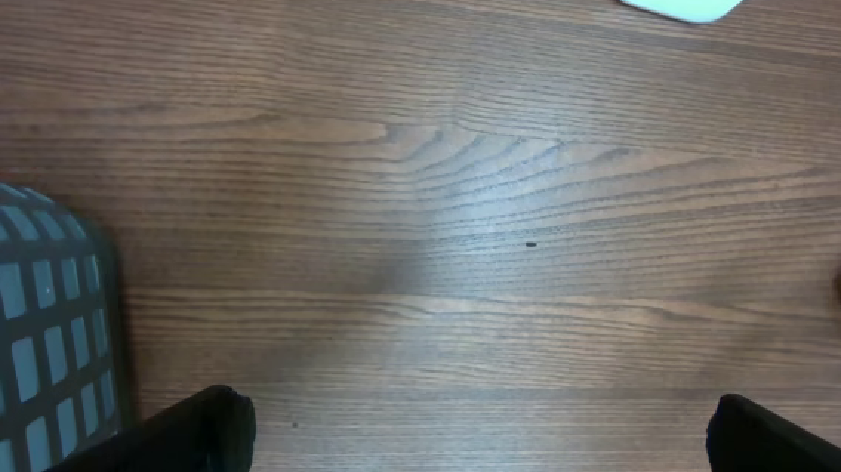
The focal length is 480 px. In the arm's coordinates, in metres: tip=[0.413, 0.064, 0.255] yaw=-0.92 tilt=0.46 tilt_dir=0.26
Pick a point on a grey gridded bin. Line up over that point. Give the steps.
Grey gridded bin: pixel (64, 391)
Where the gripper would land: (408, 277)
Offset right in the image ≈ -0.170 m
Offset up in the image ≈ -0.045 m
Image right, in the arm's axes = (cos(yaw), sin(yaw)) = (cos(-0.92), sin(-0.92)) = (0.606, -0.796)
Image up, in the arm's axes = (-sin(yaw), cos(yaw)) = (0.796, 0.606)
Move = offset right × image right + offset up × image up = -0.170 × (0.606, -0.796) + (-0.045) × (0.796, 0.606) = (-0.139, 0.108) m
Target = tip + move = (0.413, 0.064) + (-0.139, 0.108) = (0.274, 0.172) m
Distance to move = √((-0.139)² + 0.108²) = 0.176 m
Lined up before the move (within 0.02 m)? 0.176 ≥ 0.02, so no
